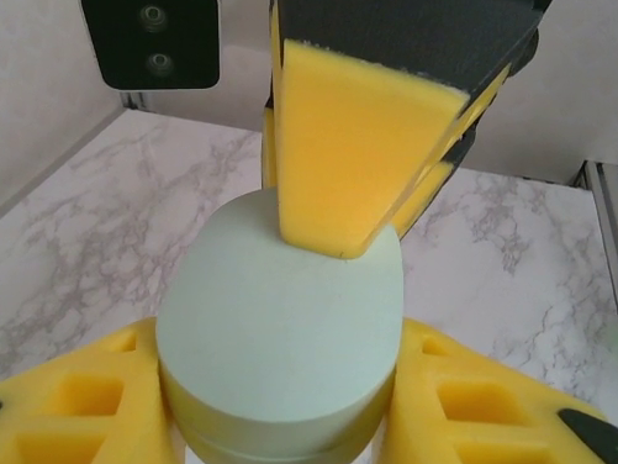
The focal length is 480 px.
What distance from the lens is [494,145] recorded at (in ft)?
2.343

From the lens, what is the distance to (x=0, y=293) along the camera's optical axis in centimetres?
49.3

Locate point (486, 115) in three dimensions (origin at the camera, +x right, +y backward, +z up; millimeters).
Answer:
(249, -687, 165)

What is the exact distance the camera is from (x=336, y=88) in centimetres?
8.5

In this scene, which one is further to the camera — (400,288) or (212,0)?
(212,0)

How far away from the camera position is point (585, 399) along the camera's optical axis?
433 millimetres

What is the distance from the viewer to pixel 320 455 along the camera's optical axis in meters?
0.070

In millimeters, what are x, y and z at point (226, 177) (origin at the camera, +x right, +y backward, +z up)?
(-113, -649, 75)

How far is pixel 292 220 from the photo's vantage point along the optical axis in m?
0.089

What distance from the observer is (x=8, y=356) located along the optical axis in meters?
0.440

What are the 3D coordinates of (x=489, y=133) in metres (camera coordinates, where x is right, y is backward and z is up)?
(0.258, -0.704, 0.142)

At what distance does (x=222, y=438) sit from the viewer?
0.220 feet

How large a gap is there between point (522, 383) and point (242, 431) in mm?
40

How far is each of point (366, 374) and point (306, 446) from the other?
0.042 ft

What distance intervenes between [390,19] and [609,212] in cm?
62.6

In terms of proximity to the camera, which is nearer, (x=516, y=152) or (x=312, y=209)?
(x=312, y=209)

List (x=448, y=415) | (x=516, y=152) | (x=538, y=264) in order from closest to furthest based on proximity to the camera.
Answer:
(x=448, y=415)
(x=538, y=264)
(x=516, y=152)

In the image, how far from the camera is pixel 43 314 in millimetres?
475

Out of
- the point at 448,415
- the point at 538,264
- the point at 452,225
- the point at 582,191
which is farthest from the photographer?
the point at 582,191

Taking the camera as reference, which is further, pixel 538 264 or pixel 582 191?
pixel 582 191

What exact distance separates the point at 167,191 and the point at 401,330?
1.927 ft

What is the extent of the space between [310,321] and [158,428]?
26mm

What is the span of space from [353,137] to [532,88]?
25.61 inches
